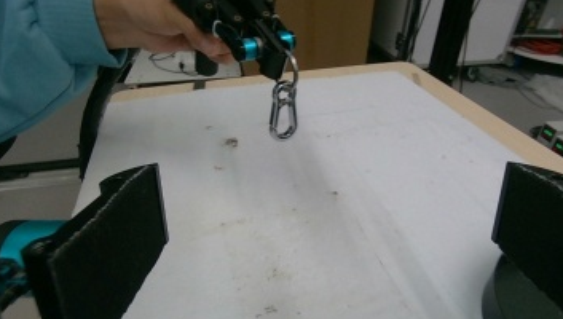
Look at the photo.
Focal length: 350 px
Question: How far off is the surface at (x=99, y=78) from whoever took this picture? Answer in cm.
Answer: Looks like 42.2 cm.

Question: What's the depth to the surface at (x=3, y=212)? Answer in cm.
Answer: It's about 128.9 cm away.

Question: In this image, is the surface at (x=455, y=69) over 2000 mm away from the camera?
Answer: no

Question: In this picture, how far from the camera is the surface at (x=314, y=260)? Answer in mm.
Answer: Somewhere near 292 mm.

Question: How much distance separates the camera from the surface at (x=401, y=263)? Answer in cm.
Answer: Somewhere near 28.8 cm.

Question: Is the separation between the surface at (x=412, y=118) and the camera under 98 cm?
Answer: yes

